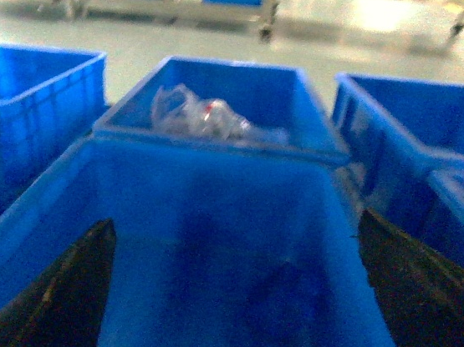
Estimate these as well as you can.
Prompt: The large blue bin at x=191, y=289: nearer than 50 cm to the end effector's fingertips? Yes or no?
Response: yes

